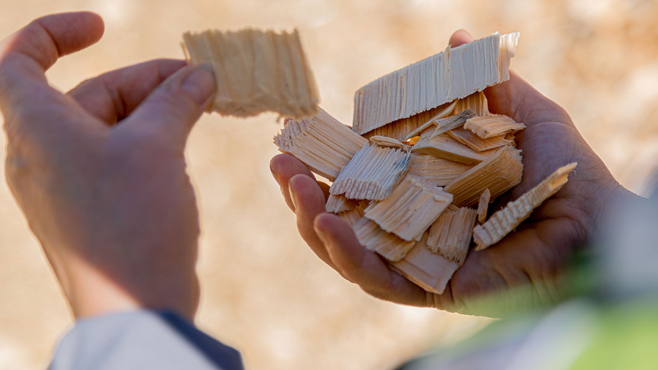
Operator: depth from camera for the wood chip at pixel (433, 81)
In inches, please. A rough figure will do.
Robot: 12 inches
Operator: length the wood chip at pixel (433, 81) please
In inches, please. A rough figure will do.
Robot: 3 inches
